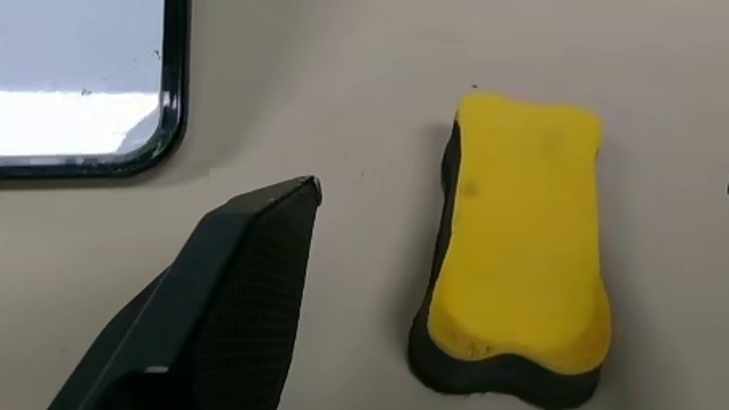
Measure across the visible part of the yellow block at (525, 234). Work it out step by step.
Real size ≈ 2.8 cm
Endpoints: (452, 224), (597, 245)
Apparent size = √((597 − 452)² + (245 − 224)²) = 147 px
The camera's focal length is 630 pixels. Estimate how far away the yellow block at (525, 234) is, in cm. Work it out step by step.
Distance from the camera = focal length × real size / apparent size = 630 × 2.8 / 147 = 12.0 cm
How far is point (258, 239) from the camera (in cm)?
7.6
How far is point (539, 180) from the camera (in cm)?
13.2
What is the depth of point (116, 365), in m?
0.06
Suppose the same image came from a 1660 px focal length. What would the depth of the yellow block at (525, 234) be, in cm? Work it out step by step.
Distance from the camera = focal length × real size / apparent size = 1660 × 2.8 / 147 = 31.6 cm
